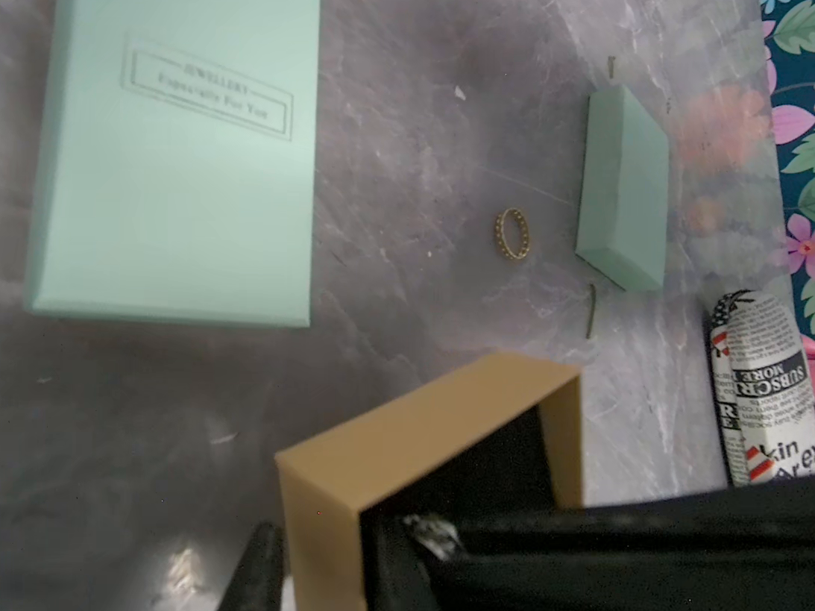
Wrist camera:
The gap from the gripper tips to the smaller mint-green box located at column 624, row 163 is around 20.7cm.
